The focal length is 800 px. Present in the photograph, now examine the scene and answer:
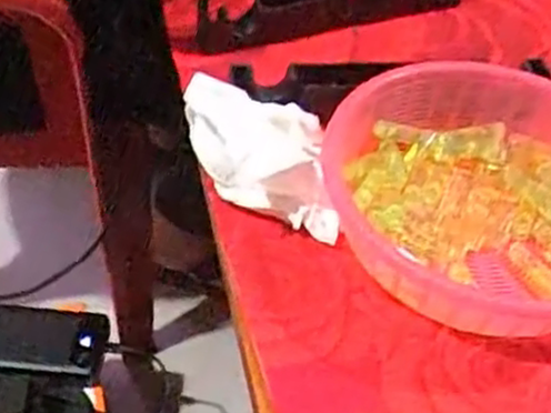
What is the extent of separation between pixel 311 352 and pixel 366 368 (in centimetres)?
2.6

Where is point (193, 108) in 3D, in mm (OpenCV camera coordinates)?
(-41, -49, 394)

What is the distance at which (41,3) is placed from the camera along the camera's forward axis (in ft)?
1.928

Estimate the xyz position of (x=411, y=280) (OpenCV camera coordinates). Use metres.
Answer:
(0.060, 0.033, 0.355)

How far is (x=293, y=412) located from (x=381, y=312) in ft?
0.230

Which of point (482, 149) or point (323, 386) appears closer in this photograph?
point (323, 386)

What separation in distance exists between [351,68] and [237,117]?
0.130m

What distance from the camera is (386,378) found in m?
0.365

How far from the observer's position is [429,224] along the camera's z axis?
425 millimetres

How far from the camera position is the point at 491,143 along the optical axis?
45.8cm

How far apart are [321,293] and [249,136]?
0.086 meters

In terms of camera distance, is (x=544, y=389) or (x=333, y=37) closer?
(x=544, y=389)

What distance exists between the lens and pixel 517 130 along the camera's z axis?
1.515 ft

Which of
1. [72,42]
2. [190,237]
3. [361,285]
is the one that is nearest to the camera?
[361,285]

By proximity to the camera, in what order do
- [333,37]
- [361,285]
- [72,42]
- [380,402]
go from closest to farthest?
[380,402] < [361,285] < [333,37] < [72,42]

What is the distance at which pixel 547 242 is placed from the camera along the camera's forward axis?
1.406 feet

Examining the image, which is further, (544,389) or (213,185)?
(213,185)

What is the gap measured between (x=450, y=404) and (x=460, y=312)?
0.137 ft

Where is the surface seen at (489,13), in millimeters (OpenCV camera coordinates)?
(153, -138, 578)

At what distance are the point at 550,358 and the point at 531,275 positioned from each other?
47 millimetres

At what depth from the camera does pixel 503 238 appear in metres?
0.426

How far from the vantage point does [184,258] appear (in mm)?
915

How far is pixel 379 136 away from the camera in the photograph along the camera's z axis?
45.0 cm
